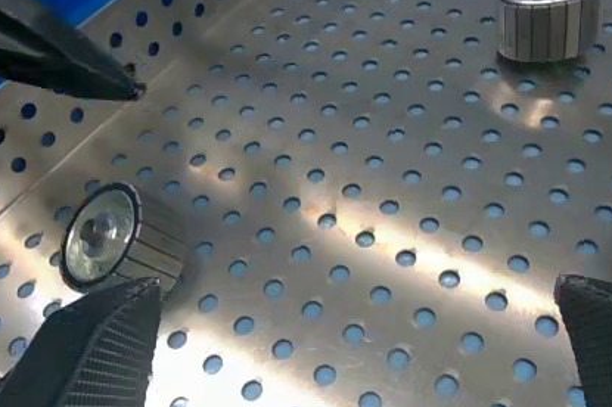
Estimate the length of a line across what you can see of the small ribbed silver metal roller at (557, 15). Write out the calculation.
Real size ≈ 3.7 cm
Opposite edges: (499, 15), (599, 15)
Size in the image = 599 - 499 = 100 px
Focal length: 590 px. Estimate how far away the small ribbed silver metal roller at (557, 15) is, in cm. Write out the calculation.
Distance = focal length × real size / size in the image = 590 × 3.7 / 100 = 21.8 cm
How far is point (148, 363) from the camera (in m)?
0.093
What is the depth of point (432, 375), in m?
0.174
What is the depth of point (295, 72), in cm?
26.2
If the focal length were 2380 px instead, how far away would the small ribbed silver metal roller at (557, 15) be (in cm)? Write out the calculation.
Distance = focal length × real size / size in the image = 2380 × 3.7 / 100 = 88.1 cm
